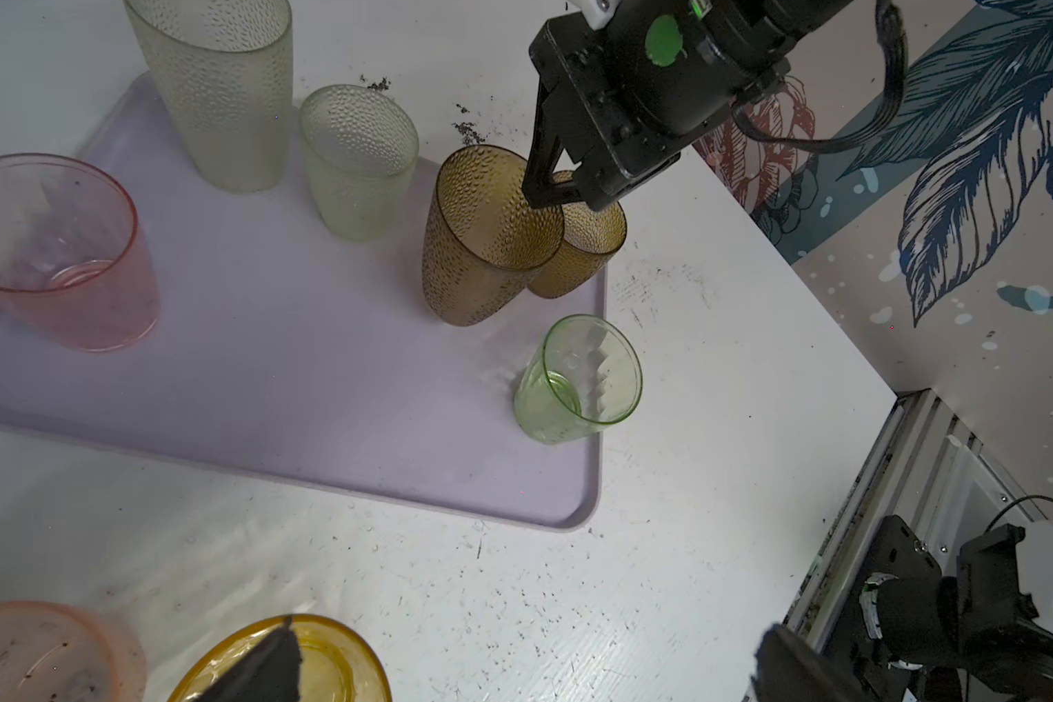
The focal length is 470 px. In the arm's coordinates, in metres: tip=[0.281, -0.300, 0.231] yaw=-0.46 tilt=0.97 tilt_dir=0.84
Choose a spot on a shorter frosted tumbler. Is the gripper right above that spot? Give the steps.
Shorter frosted tumbler: pixel (361, 141)
Spot straight below the gripper: (390, 635)
Gap right in the image ≈ -0.062 m
Gap up in the image ≈ 0.306 m
Image right, in the arm's axes = (cos(yaw), sin(yaw)) = (cos(-0.46), sin(-0.46)) = (0.896, -0.444)
Image up, in the arm's axes = (-sin(yaw), cos(yaw)) = (0.444, 0.896)
Move = gap right · image right + gap up · image up = -0.062 · (0.896, -0.444) + 0.306 · (0.444, 0.896) = (0.080, 0.302) m
Goal = tip + move = (0.281, -0.300) + (0.080, 0.302) = (0.361, 0.002) m
Length of the move = √(0.080² + 0.302²) = 0.312 m
Lined up (within 0.02 m)? 0.312 ≥ 0.02, so no
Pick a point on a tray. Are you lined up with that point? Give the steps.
Tray: pixel (297, 373)
Spot straight below the gripper: (390, 635)
Gap right in the image ≈ -0.078 m
Gap up in the image ≈ 0.146 m
Image right, in the arm's axes = (cos(yaw), sin(yaw)) = (cos(-0.46), sin(-0.46)) = (0.896, -0.444)
Image up, in the arm's axes = (-sin(yaw), cos(yaw)) = (0.444, 0.896)
Move = gap right · image right + gap up · image up = -0.078 · (0.896, -0.444) + 0.146 · (0.444, 0.896) = (-0.005, 0.165) m
Goal = tip + move = (0.281, -0.300) + (-0.005, 0.165) = (0.276, -0.135) m
Length of the move = √((-0.005)² + 0.165²) = 0.165 m
Lined up (within 0.02 m)? 0.165 ≥ 0.02, so no
